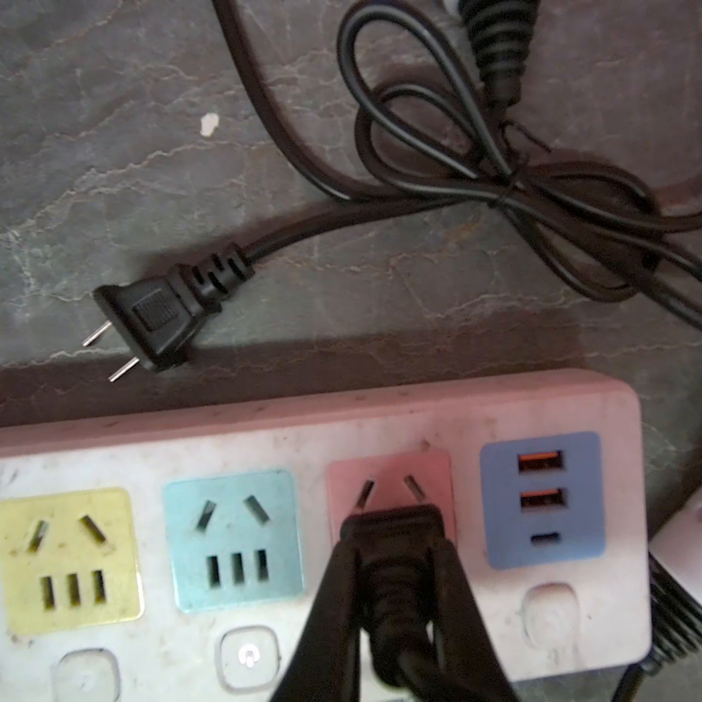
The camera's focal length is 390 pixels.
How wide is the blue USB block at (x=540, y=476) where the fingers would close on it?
For the blue USB block at (x=540, y=476), the width is 1.3 inches.

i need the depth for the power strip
The depth of the power strip is 4.0 inches.

